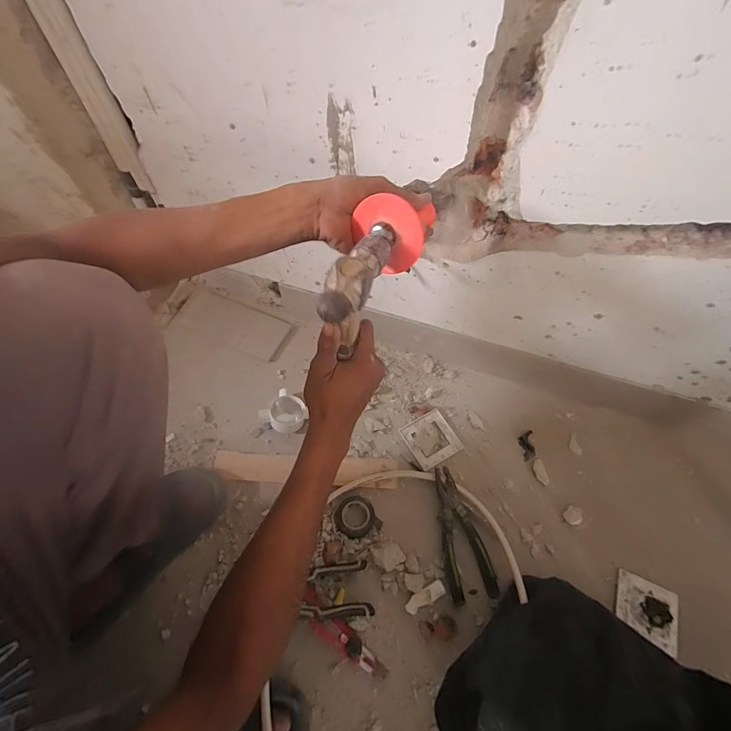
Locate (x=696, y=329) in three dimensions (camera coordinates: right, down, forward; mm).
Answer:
(453, -51, 507)

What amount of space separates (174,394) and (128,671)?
405 millimetres

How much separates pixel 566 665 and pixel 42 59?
0.985 m

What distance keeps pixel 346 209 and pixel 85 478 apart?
1.121 ft

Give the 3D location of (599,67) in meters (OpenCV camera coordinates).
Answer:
(0.203, -0.259, 0.315)

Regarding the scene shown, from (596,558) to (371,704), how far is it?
0.389 m

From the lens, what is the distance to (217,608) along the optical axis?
35.0 cm

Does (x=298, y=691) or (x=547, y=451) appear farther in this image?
(x=547, y=451)

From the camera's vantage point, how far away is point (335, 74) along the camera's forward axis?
385mm

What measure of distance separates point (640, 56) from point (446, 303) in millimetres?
366

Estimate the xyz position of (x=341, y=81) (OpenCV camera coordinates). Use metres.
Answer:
(-0.025, -0.306, 0.389)

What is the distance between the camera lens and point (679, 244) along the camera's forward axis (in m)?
0.431

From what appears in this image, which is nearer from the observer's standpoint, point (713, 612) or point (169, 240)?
point (169, 240)

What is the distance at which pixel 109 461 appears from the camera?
0.343 meters

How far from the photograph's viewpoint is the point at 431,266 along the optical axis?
1.844 ft

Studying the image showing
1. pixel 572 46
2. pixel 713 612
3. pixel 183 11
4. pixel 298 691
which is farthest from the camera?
pixel 713 612

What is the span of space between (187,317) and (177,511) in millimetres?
384

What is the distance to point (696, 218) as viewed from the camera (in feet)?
1.278

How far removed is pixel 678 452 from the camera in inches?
26.71

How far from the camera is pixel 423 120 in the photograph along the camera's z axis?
1.297 feet

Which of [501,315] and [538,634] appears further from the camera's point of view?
[501,315]

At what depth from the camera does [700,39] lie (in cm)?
28.3

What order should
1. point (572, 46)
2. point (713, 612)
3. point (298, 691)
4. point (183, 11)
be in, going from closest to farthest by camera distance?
point (572, 46)
point (183, 11)
point (298, 691)
point (713, 612)
